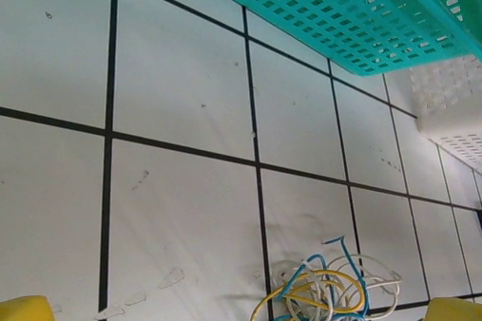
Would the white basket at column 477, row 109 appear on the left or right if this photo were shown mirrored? Left
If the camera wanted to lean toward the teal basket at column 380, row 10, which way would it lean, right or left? Right
